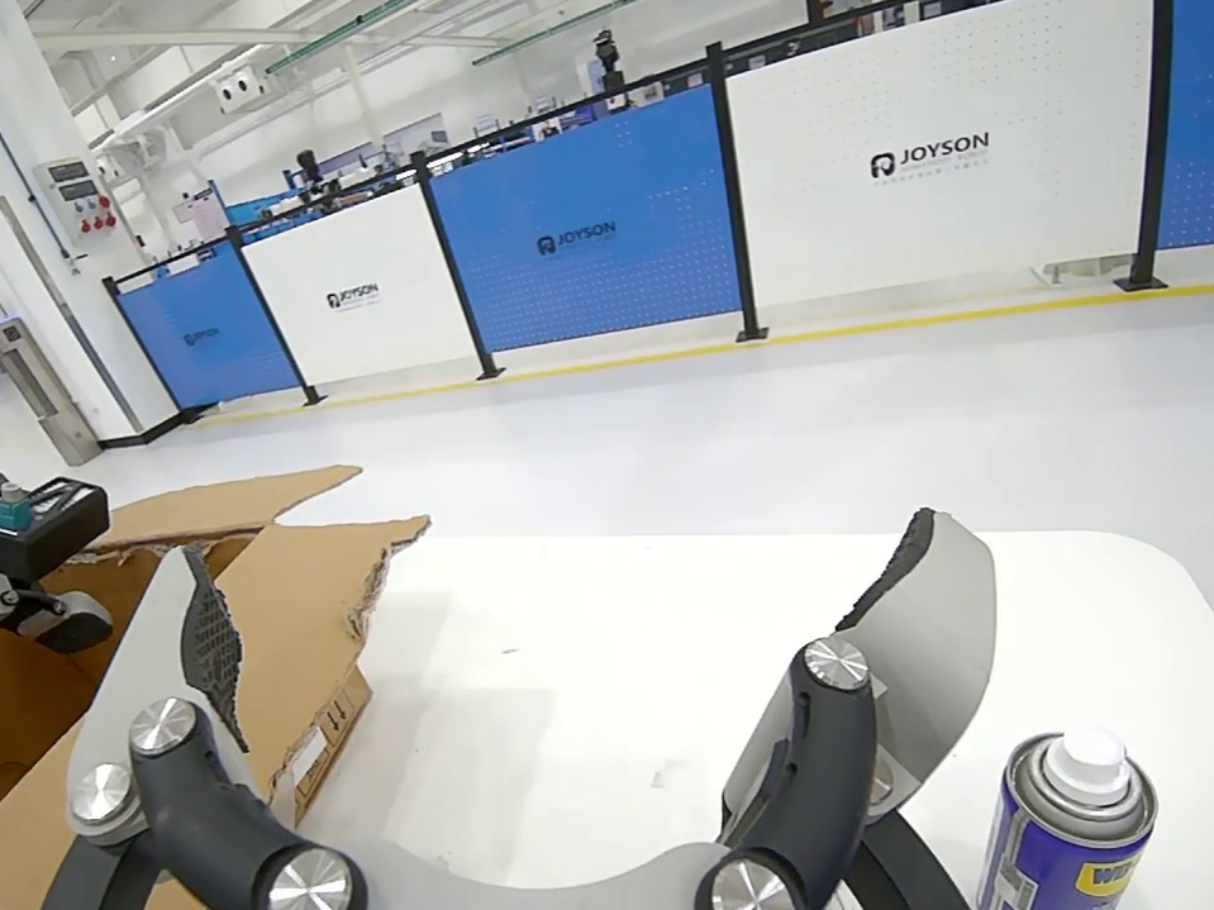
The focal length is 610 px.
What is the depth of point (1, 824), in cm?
21.9
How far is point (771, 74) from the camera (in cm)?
222.2
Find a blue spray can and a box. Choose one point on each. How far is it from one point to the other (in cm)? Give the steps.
Blue spray can: pixel (1061, 849), depth ≈ 18.4 cm
Box: pixel (286, 599), depth ≈ 31.2 cm
Difference across the image ≈ 30.9 cm
Depth difference = 31.2 − 18.4 = 12.8 cm
Distance = √(difference across the image² + depth difference²) = √(30.9² + 12.8²) = 33.4 cm
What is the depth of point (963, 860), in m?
0.26
